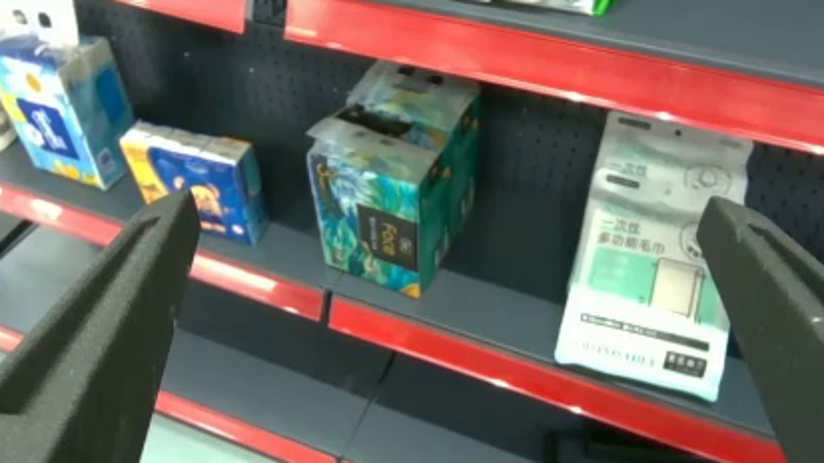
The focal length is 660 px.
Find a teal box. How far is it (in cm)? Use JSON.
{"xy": [56, 82], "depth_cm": 75.7}
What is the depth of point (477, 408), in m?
1.04
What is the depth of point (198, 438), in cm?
107.6
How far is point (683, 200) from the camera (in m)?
0.71
